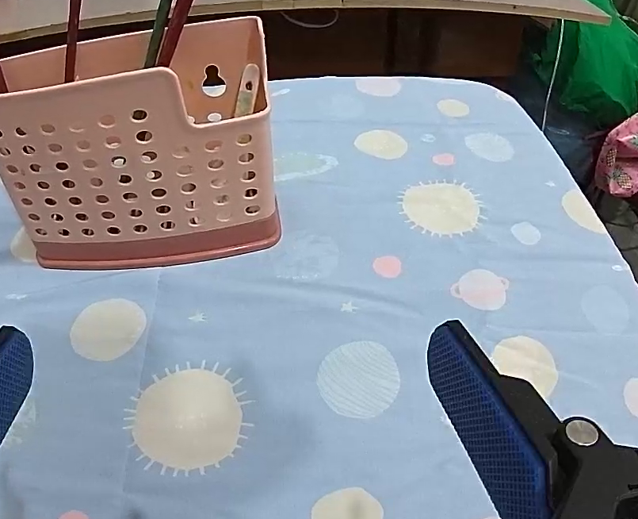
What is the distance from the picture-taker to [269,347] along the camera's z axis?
0.943 feet

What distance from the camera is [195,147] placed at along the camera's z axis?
27.0cm

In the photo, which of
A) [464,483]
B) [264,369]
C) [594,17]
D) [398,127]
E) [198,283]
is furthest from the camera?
[594,17]

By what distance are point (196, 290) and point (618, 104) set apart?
3.093 feet

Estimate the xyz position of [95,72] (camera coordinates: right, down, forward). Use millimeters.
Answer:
(-143, -120, 278)

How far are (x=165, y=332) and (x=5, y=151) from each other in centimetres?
15.2

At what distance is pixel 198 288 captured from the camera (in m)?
0.316

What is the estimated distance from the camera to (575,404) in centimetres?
26.0

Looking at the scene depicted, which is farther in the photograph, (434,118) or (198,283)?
(434,118)

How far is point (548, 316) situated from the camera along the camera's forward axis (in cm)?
30.4

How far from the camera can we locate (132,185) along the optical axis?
28.0cm

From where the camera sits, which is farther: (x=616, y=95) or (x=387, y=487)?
(x=616, y=95)

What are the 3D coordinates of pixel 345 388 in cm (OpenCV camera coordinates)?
(1.7, 7.2, 27.1)

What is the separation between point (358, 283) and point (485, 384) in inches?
9.20

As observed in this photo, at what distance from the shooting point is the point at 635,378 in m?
0.269

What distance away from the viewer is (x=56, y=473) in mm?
225

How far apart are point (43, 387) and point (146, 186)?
14.2 centimetres

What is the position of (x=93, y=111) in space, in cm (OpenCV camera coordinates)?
(-12.1, -7.9, 23.7)

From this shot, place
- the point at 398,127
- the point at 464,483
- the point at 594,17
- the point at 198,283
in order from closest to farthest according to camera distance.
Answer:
1. the point at 464,483
2. the point at 198,283
3. the point at 398,127
4. the point at 594,17

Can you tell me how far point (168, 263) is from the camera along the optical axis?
0.326 metres

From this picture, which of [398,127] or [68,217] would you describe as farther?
[398,127]

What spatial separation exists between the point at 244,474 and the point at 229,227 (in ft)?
0.528

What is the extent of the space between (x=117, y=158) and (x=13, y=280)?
0.138 metres
